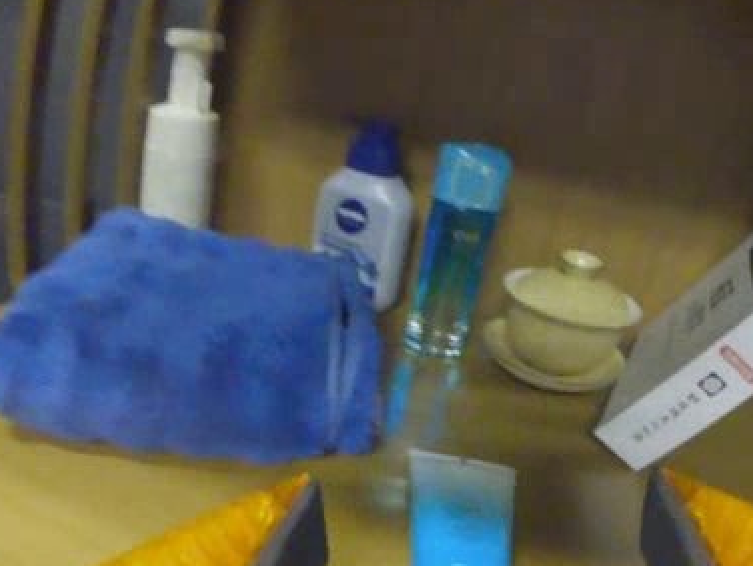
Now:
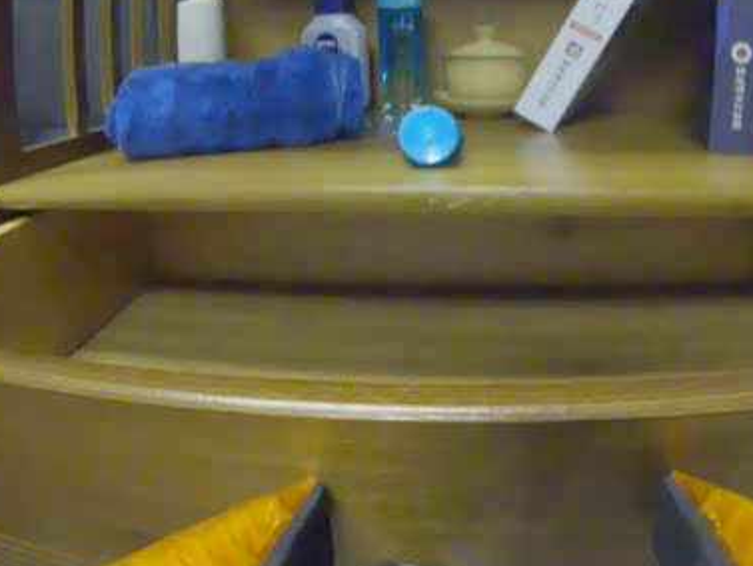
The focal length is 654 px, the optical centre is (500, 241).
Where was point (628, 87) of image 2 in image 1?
hidden
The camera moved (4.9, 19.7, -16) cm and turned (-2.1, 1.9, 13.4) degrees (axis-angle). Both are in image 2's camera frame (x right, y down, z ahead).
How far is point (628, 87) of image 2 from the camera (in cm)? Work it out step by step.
Match in image 1: hidden, so can't triangulate
Estimated depth ≈ 60.8 cm
